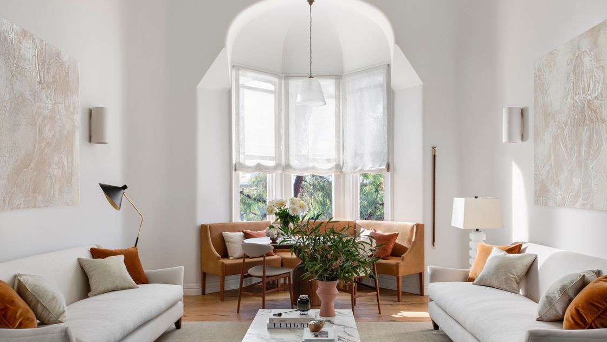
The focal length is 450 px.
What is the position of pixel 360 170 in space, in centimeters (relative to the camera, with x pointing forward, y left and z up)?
(621, -79, 1)

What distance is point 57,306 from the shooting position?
272 centimetres

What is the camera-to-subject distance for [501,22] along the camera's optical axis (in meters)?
4.74

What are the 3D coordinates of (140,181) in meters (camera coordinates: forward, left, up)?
(5.17, 1.88, -0.12)

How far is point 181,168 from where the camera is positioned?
539 cm

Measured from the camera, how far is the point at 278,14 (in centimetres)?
627

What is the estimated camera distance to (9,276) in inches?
110

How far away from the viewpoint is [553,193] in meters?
3.69

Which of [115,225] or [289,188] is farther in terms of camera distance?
[289,188]

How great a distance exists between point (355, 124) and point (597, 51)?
11.2ft

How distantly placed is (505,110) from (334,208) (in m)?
2.89

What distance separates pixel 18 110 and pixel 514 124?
4152 mm

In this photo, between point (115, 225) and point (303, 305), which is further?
point (115, 225)

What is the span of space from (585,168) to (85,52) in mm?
4336

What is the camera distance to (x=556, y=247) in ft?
12.0

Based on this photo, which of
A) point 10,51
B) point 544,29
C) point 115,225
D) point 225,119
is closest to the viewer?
point 10,51

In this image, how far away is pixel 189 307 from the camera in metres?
4.85

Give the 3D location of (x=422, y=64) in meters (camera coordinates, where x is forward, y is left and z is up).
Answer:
(5.45, -1.45, 1.29)

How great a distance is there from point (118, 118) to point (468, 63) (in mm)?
4052

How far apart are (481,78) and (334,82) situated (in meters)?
2.13

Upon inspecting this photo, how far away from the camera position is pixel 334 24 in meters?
6.42

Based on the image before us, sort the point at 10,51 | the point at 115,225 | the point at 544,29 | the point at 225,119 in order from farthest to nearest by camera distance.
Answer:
the point at 225,119 > the point at 115,225 > the point at 544,29 > the point at 10,51

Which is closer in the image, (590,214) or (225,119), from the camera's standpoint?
(590,214)
